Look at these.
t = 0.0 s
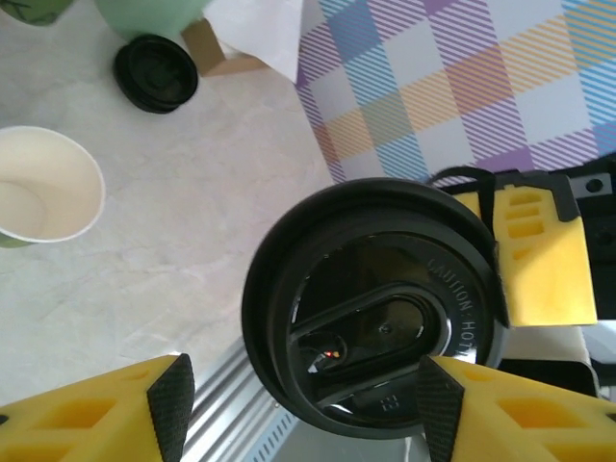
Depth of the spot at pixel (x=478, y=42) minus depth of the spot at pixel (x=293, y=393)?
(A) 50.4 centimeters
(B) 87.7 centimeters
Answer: A
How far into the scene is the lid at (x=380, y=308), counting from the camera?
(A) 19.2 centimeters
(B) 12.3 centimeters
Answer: B
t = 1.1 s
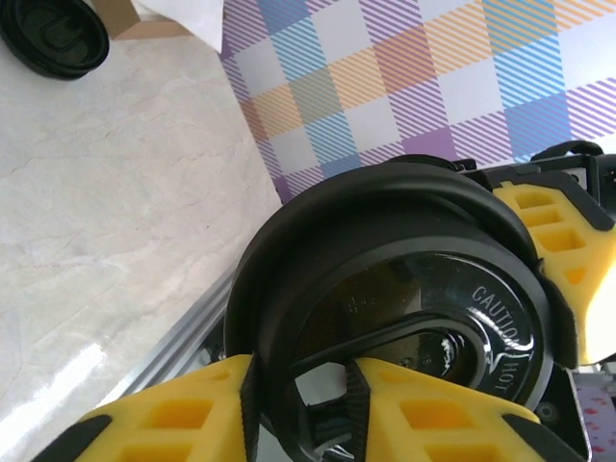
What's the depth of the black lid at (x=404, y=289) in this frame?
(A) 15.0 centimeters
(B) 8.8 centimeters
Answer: B
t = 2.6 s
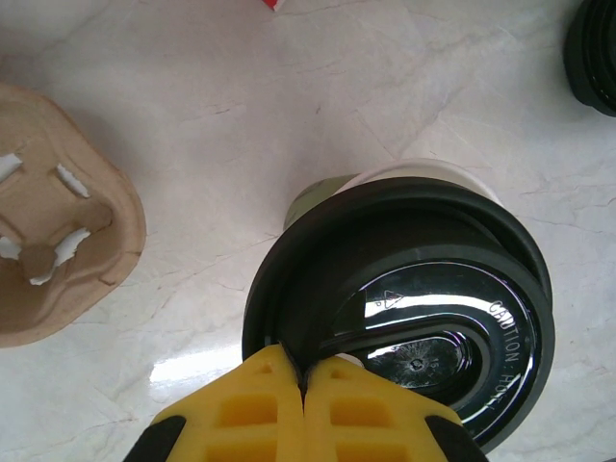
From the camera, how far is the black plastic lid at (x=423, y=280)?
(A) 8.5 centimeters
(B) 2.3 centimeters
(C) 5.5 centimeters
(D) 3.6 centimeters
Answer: A
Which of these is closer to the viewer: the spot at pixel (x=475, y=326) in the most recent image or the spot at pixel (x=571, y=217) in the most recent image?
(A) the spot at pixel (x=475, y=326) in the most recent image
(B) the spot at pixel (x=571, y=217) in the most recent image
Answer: A
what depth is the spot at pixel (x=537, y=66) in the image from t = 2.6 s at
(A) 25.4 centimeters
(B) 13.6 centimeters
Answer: A
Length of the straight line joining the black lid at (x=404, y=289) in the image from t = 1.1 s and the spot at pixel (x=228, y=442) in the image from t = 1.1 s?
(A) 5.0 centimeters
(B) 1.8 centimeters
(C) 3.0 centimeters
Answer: A
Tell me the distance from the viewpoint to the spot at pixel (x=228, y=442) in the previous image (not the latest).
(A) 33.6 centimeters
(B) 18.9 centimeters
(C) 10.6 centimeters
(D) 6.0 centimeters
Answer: D
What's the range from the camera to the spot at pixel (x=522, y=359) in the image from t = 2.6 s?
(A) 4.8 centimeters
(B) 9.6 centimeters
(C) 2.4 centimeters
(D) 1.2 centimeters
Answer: B
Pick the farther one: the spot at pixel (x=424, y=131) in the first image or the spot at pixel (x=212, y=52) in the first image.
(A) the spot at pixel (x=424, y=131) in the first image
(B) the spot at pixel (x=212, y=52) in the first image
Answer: A
